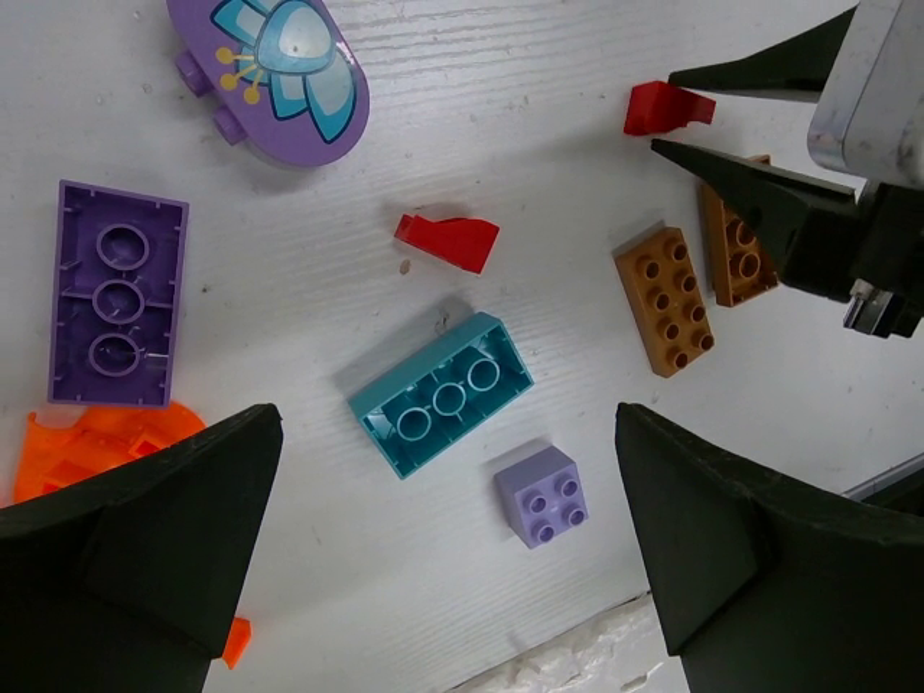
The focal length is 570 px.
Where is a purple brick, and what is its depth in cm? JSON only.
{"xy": [540, 490], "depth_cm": 24.2}
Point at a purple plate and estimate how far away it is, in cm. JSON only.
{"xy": [277, 61], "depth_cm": 15.4}
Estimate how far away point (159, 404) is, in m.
0.17
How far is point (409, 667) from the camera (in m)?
0.26
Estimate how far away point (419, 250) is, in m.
0.21
